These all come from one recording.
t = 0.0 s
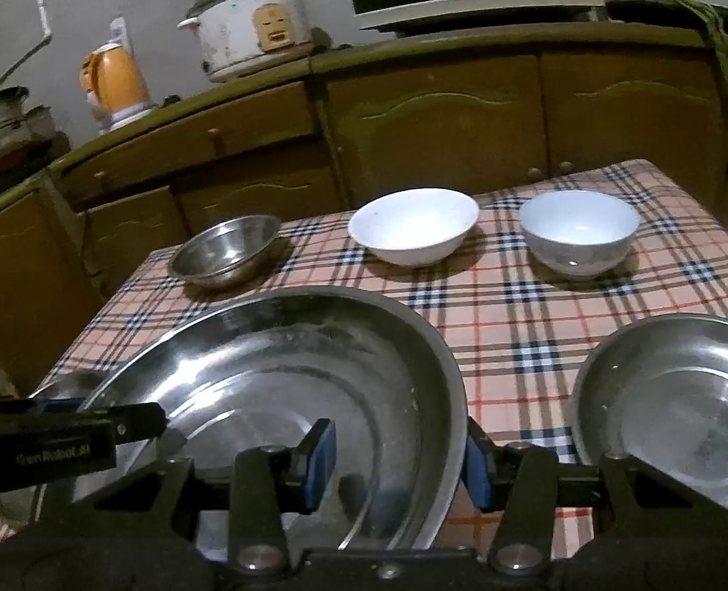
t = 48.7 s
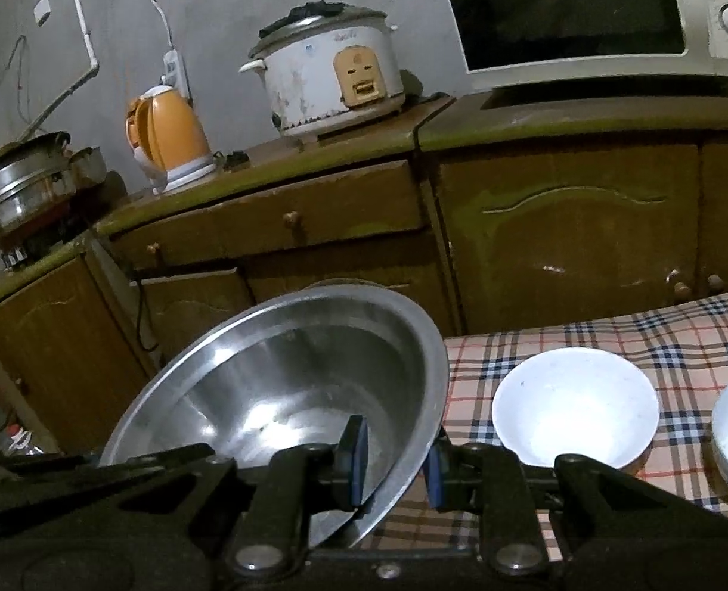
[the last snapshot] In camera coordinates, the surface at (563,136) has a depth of 51 centimeters.
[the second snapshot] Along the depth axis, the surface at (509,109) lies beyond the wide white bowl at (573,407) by 19 centimeters.
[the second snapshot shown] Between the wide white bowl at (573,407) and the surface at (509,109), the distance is 42 centimeters.
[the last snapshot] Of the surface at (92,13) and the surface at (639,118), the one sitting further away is the surface at (92,13).
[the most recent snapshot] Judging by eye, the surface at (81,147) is 146 centimeters from the camera.
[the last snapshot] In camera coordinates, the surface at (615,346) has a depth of 47 centimeters.
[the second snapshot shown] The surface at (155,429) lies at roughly 20 centimeters from the camera.
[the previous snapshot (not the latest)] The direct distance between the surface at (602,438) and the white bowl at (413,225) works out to 37 centimeters.
